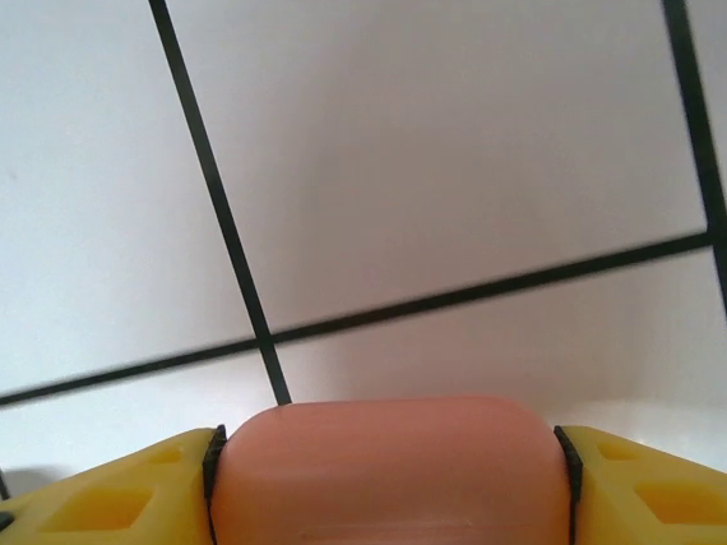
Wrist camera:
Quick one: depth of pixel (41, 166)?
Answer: 13.0 cm
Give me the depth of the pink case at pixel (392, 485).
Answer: 7.4 cm
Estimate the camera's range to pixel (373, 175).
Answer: 10.9 cm
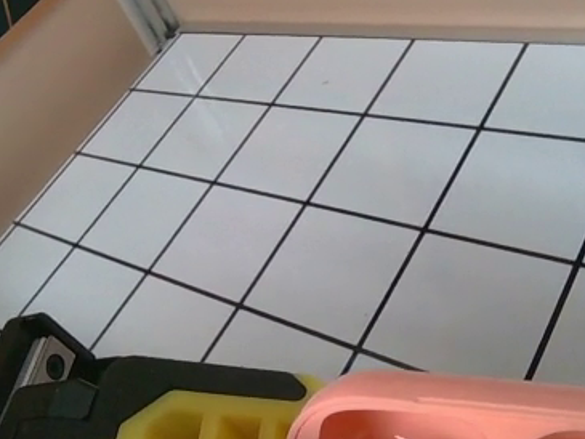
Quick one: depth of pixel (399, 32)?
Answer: 60.6 cm
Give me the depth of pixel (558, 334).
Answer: 36.4 cm
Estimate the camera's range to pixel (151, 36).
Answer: 81.4 cm
